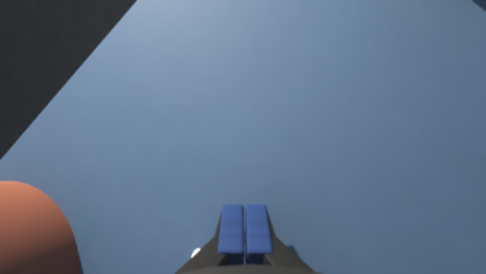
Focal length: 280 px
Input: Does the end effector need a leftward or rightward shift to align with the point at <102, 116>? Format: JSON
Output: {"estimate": "left"}
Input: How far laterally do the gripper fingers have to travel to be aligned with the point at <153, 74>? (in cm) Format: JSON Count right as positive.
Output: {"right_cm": -4.8}
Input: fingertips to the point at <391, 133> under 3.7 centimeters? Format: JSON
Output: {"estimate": false}
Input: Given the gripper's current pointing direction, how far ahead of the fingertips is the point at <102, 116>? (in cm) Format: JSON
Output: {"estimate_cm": 4.4}
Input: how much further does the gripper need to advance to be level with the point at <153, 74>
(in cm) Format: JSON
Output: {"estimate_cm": 4.7}
